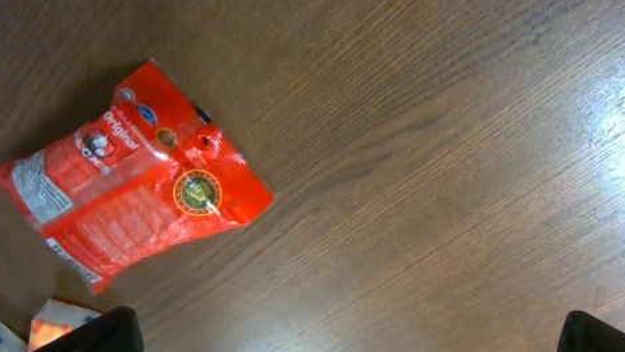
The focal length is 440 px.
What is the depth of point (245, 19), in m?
0.248
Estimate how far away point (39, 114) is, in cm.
28.4
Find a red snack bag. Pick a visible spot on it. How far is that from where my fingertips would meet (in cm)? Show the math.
Where the fingertips would meet: at (347, 333), depth ~ 9.5 cm
Red snack bag: at (142, 184), depth ~ 25.5 cm
Ahead = object depth - fingertip depth = 25.5 - 9.5 = 16.0 cm
Right of the fingertips ~ -12.1 cm
Down from the fingertips ~ -2.9 cm
Distance = sqrt(ahead**2 + right**2 + down**2) = sqrt(16.0**2 + (-12.1)**2 + (-2.9)**2) = 20.3 cm
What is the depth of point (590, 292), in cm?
29.6
